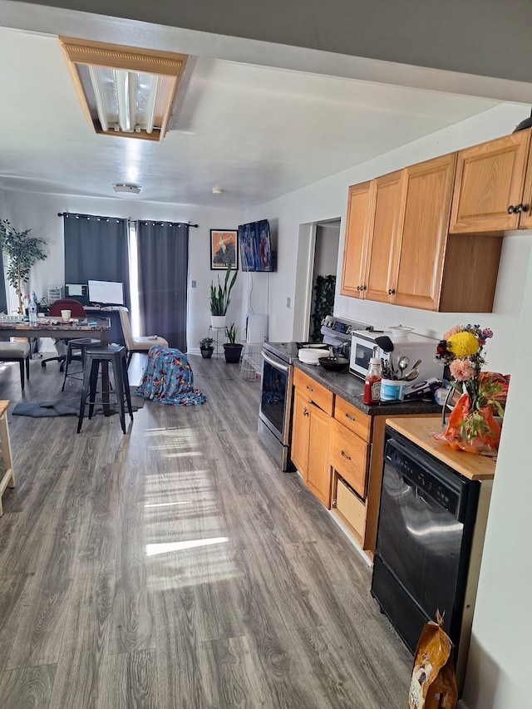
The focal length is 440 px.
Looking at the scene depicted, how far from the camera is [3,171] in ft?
16.3

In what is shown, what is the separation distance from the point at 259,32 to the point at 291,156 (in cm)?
233

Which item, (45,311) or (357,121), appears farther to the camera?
(45,311)

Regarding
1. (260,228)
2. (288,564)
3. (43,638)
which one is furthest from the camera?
(260,228)

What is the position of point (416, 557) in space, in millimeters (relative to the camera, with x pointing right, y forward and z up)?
(583, 1727, -788)

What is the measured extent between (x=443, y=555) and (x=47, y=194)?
23.3 ft

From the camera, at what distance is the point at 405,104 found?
2.29 meters

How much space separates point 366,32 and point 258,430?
10.0ft

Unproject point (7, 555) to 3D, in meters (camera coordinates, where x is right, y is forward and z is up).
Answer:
(-1.33, 2.29, -1.04)

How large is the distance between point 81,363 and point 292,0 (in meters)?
5.84

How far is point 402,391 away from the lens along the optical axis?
7.59 ft

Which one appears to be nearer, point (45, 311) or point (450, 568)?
point (450, 568)

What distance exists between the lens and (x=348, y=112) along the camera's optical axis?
2.47 metres

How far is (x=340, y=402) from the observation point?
8.30ft

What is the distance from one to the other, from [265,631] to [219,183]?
4383mm

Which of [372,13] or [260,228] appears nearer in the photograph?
[372,13]

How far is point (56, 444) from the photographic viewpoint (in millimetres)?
3668

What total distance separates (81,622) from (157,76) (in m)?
2.40

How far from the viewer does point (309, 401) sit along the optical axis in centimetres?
294

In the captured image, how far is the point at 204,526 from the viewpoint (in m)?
2.61

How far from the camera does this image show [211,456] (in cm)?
355

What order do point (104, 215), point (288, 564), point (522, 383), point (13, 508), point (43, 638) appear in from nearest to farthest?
point (522, 383) → point (43, 638) → point (288, 564) → point (13, 508) → point (104, 215)

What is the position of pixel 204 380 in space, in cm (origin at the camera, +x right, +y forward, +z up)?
(-83, 593, -34)
